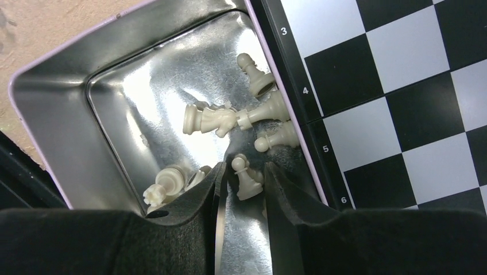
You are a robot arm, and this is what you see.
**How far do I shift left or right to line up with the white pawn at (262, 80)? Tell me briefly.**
Roughly 0.9 centimeters to the right.

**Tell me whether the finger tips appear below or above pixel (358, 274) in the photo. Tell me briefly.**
The finger tips appear above pixel (358, 274) in the photo.

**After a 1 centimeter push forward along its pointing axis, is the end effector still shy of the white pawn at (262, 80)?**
Yep

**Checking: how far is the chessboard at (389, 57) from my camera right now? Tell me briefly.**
It's 12.1 centimeters away.

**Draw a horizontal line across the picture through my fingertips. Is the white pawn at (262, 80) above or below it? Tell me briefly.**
In the picture, the white pawn at (262, 80) is above the fingertips.

